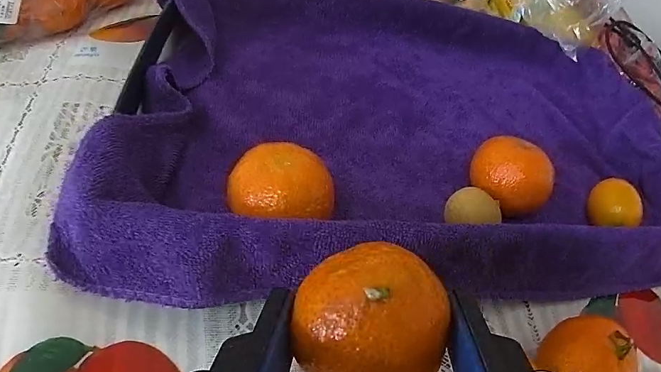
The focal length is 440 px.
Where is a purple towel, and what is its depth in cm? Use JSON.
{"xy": [378, 94], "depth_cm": 25.6}
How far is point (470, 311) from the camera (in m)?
0.102
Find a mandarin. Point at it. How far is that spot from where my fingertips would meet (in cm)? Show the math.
Where the fingertips would meet: pixel (370, 301), depth: about 13.1 cm
Mandarin: pixel (371, 321), depth: about 9.6 cm
Forward = object depth - fingertip depth = 9.6 - 13.1 = -3.5 cm
Right of the fingertips: about 0.0 cm
Down from the fingertips: about -0.4 cm
Distance = sqrt(forward^2 + right^2 + down^2) = sqrt((-3.5)^2 + 0.0^2 + (-0.4)^2) = 3.5 cm
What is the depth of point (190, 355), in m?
0.135
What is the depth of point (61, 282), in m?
0.135
